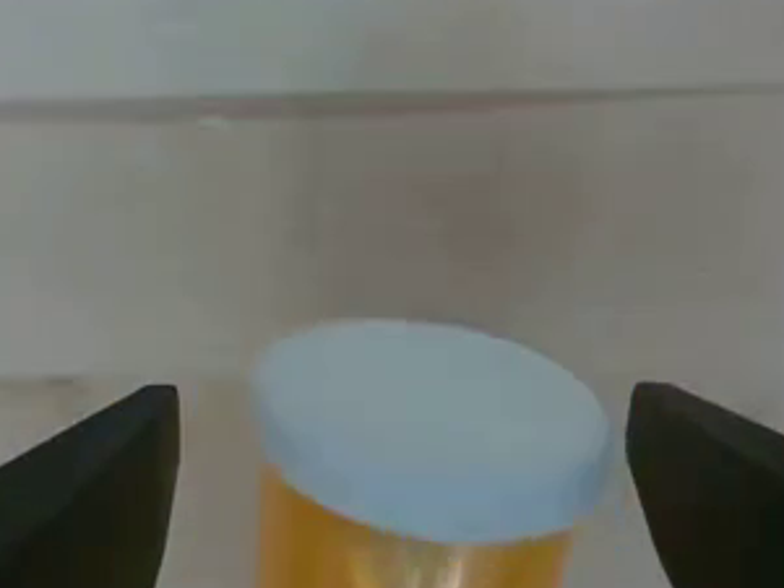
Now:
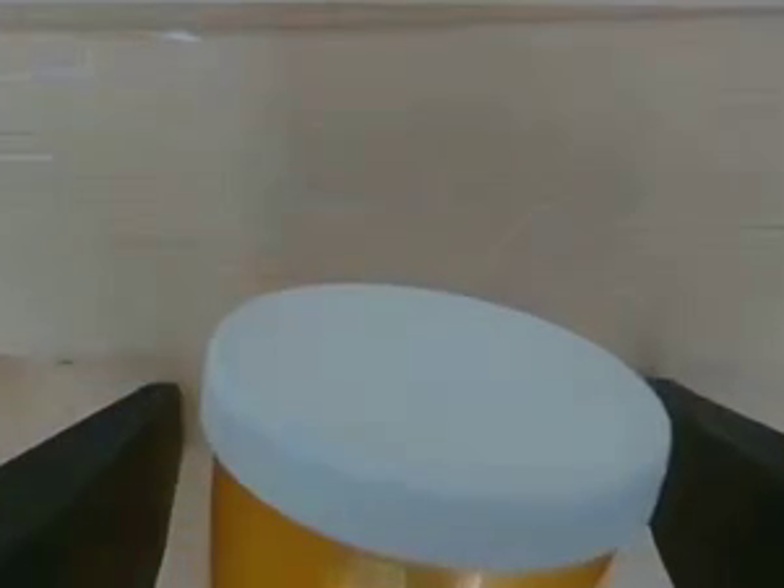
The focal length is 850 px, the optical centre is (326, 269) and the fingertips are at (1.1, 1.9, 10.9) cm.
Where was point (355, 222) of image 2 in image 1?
[372, 272]
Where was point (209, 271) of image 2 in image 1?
[255, 310]
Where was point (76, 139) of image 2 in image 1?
[147, 213]
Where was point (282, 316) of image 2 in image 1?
[314, 345]
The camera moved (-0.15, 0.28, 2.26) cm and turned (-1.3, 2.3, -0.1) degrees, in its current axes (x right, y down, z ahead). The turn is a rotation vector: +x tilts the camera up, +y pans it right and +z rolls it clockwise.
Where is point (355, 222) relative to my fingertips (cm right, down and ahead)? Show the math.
Match in image 1: (372, 272)
Lens distortion: small
Corrected for the turn = (372, 272) rotated by (1.3, -2.3, 0.1) degrees = (338, 253)
Parallax in y = 253 − 222 = 31 px
Pixels from centre = 253 − 269 = -16 px
Depth = (focal length × move down − pixels from centre × move ahead) / parallax = (850 × 0.28 − (-16) × 2.26) / 31 = (238 − (-36.16)) / 31 = 274.16 / 31 = 8.8 cm
Right of the camera = (x − centre x) × depth / focal length = (355 − 326) × 8.8 / 850 = 0.3 cm
Down from the camera = (y − centre y) × depth / focal length = (222 − 269) × 8.8 / 850 = -0.5 cm
From the fingertips = (right, down, depth) − fingertips = (0.3, -0.5, 8.8) − (1.1, 1.9, 10.9) = (-0.8, -2.4, -2.1) cm
Would the fingertips close on that exact spot? no
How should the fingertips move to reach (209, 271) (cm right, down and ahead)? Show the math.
Match in image 1: (255, 310)
Lens distortion: small
Corrected for the turn = (255, 310) rotated by (1.3, -2.3, 0.1) degrees = (221, 291)
Parallax in y = 291 − 271 = 20 px
Pixels from centre = 291 − 269 = 22 px
Depth = (focal length × move down − pixels from centre × move ahead) / parallax = (850 × 0.28 − 22 × 2.26) / 20 = (238 − 49.72) / 20 = 188.28 / 20 = 9.4 cm
Right of the camera = (x − centre x) × depth / focal length = (209 − 326) × 9.4 / 850 = -1.3 cm
Down from the camera = (y − centre y) × depth / focal length = (271 − 269) × 9.4 / 850 = 0.0 cm
From the fingertips = (right, down, depth) − fingertips = (-1.3, 0.0, 9.4) − (1.1, 1.9, 10.9) = (-2.4, -1.9, -1.5) cm
Would the fingertips close on that exact spot? no
